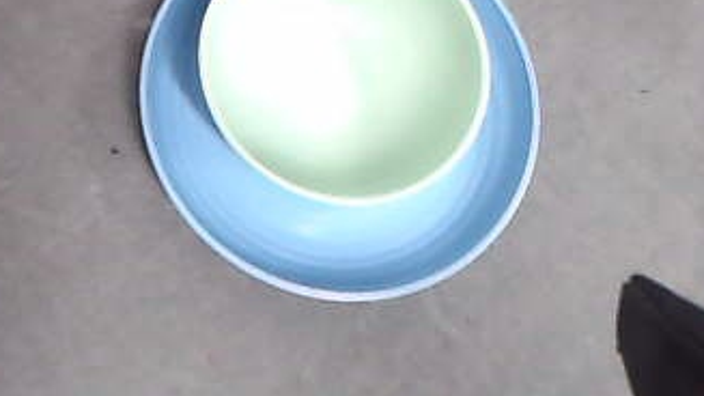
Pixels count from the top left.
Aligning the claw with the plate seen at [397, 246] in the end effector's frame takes 65 millimeters right and 173 millimeters down.
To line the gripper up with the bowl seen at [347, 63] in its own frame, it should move 43 millimeters right and 99 millimeters down.
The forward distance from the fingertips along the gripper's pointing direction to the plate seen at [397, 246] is 310 millimeters.
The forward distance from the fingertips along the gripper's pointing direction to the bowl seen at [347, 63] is 366 millimeters.
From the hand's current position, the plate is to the right.
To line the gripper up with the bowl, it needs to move 43 millimeters right.
